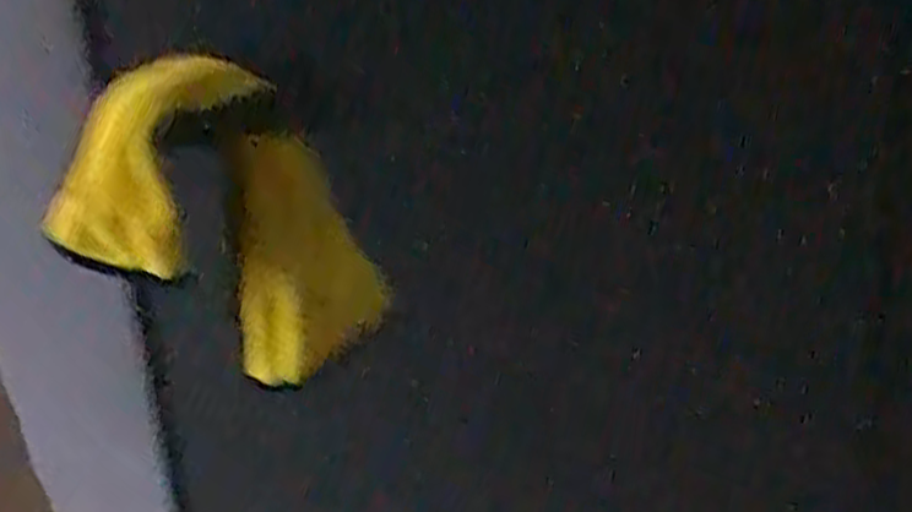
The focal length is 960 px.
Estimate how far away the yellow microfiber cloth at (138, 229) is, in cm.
58.5
